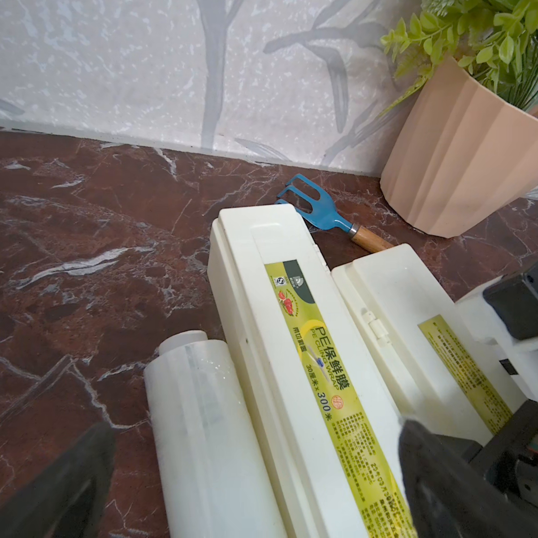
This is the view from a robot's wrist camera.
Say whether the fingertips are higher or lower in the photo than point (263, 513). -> In the photo, the fingertips appear higher than point (263, 513).
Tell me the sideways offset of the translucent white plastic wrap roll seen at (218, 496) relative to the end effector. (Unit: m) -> Looks like 0.021 m to the left.
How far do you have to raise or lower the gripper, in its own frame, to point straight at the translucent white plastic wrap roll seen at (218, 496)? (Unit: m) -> You'd move 0.100 m down.
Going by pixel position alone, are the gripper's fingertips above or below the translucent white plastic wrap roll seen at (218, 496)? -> In the frame, the gripper's fingertips are above the translucent white plastic wrap roll seen at (218, 496).
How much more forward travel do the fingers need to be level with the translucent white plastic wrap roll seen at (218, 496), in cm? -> Approximately 3.7 cm.
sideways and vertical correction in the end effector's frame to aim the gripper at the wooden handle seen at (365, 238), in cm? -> It's 14.5 cm to the right and 5.8 cm down.
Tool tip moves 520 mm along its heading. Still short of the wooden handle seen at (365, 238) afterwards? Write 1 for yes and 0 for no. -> 0
